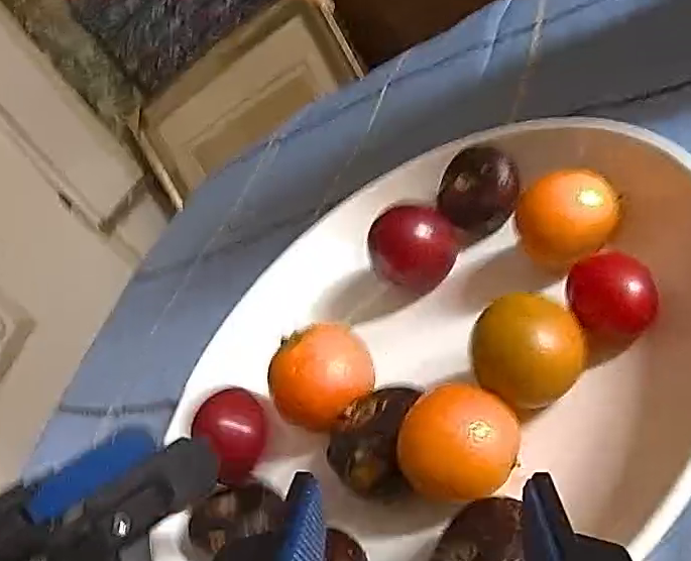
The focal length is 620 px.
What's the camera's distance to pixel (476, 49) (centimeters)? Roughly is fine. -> 49 cm
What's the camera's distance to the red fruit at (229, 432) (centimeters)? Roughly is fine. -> 26 cm
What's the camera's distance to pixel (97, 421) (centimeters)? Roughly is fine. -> 47 cm
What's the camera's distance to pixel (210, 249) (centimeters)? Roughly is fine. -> 57 cm
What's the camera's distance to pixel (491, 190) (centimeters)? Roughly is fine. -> 27 cm
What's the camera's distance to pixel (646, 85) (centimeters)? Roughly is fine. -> 30 cm
